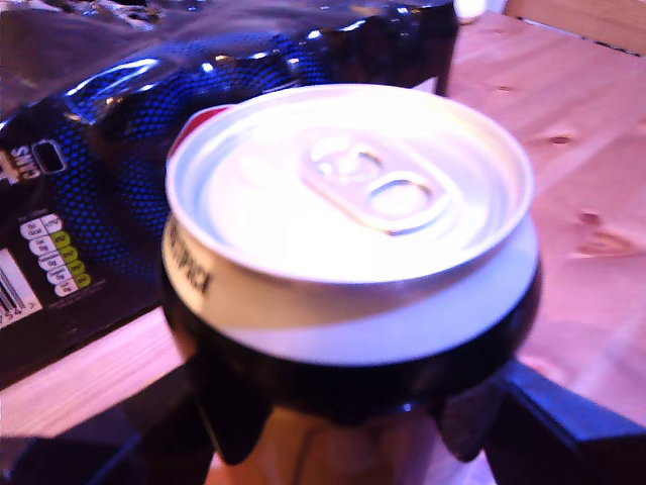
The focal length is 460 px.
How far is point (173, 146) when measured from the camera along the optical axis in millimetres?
212

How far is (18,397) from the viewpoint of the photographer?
0.216 meters

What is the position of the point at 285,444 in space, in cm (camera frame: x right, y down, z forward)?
(-0.7, 3.0, 6.9)

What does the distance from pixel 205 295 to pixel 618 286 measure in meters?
0.287

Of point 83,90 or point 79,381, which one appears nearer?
point 83,90

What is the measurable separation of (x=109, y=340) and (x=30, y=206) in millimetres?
86

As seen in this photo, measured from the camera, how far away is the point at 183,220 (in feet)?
0.200

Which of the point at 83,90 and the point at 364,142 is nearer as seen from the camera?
the point at 364,142

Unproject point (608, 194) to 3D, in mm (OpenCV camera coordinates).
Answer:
(207, -40, 342)

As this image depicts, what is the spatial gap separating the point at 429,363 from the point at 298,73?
21.4cm

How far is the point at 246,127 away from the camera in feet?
0.256

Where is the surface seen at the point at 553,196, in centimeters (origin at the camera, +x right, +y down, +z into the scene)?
(16.5, -3.8, 33.9)

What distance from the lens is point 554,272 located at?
0.283 metres

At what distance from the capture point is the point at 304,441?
6.6 cm

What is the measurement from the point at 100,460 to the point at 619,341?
0.261m

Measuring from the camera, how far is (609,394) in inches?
8.83

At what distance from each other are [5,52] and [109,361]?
0.153 metres

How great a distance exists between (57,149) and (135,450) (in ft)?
0.482

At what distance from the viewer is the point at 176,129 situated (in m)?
0.210

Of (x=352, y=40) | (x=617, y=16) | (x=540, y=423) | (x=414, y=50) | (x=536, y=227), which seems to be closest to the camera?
(x=540, y=423)

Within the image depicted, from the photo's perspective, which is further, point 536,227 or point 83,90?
point 536,227

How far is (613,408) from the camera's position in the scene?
0.219 m

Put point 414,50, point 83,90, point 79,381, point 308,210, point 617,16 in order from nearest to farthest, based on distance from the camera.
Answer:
point 308,210
point 83,90
point 79,381
point 414,50
point 617,16
